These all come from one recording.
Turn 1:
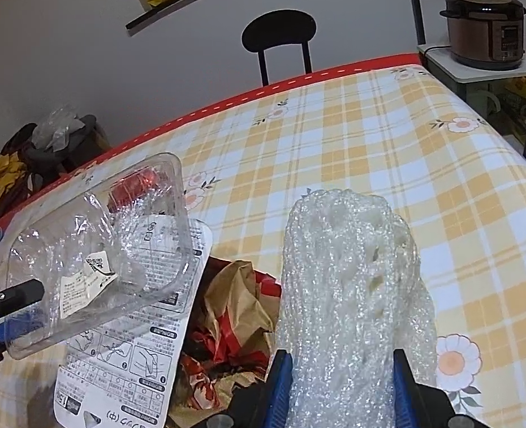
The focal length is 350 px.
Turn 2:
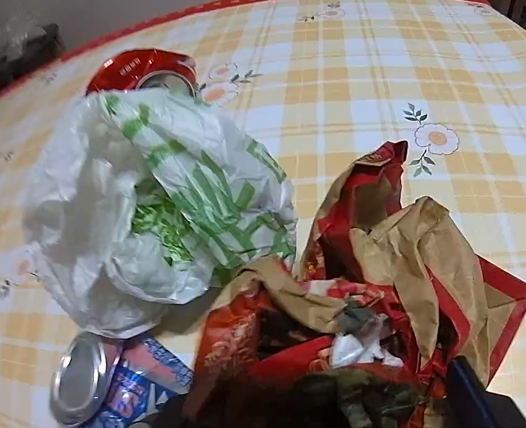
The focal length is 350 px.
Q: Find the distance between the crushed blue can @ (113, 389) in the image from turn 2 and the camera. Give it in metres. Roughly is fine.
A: 0.15 m
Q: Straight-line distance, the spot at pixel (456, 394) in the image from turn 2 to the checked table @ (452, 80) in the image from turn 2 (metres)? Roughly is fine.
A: 0.25 m
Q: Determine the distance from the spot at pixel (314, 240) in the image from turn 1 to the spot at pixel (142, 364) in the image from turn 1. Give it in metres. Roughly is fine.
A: 0.15 m
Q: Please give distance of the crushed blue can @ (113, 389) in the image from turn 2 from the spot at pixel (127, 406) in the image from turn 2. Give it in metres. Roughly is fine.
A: 0.01 m
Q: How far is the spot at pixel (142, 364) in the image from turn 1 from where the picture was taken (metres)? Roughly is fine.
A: 0.20 m
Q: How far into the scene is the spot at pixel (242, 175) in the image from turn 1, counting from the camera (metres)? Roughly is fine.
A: 0.41 m
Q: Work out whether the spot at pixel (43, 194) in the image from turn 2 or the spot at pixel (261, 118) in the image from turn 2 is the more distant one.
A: the spot at pixel (261, 118) in the image from turn 2
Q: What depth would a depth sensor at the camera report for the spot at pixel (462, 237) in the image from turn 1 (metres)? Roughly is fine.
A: 0.22 m
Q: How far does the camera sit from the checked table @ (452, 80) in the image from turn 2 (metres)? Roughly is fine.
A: 0.24 m
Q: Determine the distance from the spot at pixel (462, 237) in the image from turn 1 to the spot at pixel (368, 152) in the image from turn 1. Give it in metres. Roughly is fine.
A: 0.15 m
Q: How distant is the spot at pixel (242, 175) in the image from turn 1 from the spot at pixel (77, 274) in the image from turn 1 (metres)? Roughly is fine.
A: 0.23 m
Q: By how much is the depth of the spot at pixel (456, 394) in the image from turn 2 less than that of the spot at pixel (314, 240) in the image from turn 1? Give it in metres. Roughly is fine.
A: 0.05 m
